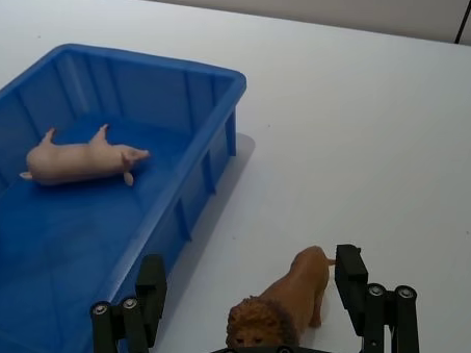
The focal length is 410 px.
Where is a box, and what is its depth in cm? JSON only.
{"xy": [158, 65], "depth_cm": 33.8}
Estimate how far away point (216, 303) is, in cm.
26.2
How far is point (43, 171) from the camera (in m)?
0.32
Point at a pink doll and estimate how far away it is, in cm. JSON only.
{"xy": [79, 159], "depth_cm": 31.7}
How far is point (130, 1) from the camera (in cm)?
59.4
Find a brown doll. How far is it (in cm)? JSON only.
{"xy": [287, 302], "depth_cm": 20.4}
